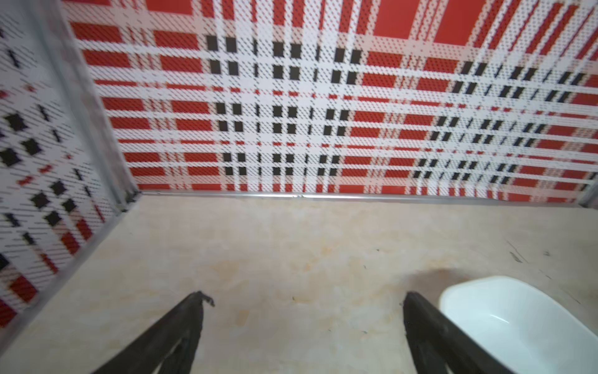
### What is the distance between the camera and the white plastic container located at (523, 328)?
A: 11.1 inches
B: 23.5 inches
A

